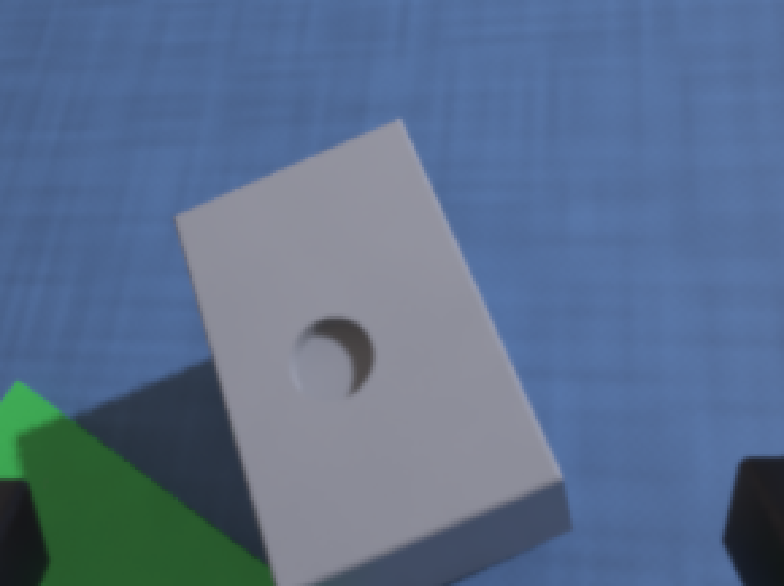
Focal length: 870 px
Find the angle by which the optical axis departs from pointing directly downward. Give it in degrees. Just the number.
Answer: 24
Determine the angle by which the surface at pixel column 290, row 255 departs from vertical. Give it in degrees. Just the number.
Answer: 90
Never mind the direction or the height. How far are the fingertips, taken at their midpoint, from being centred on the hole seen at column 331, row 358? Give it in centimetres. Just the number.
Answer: 2.7
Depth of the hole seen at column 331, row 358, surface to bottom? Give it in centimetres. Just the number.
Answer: 0.4
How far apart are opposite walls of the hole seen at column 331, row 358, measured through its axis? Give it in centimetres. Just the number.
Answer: 1.3
